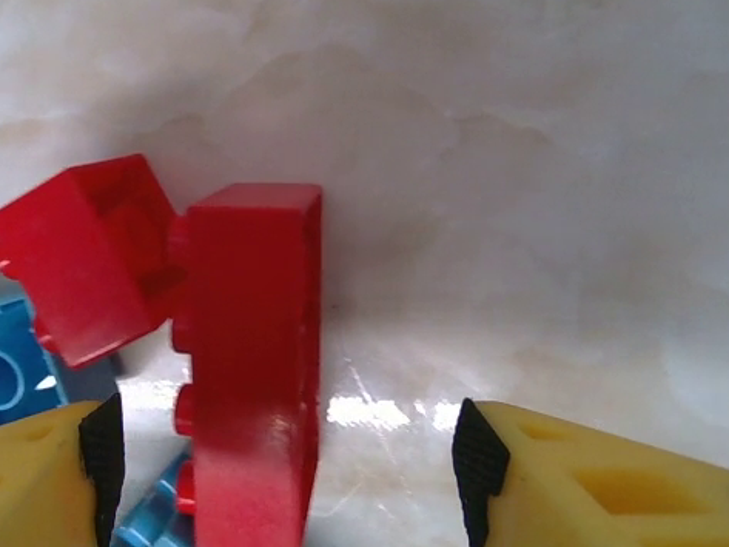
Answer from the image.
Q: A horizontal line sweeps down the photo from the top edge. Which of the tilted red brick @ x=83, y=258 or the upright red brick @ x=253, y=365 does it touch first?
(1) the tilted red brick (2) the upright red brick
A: 1
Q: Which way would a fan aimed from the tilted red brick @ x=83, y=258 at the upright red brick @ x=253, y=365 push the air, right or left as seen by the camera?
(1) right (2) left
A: 1
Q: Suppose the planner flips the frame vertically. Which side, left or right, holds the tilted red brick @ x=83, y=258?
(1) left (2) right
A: 1
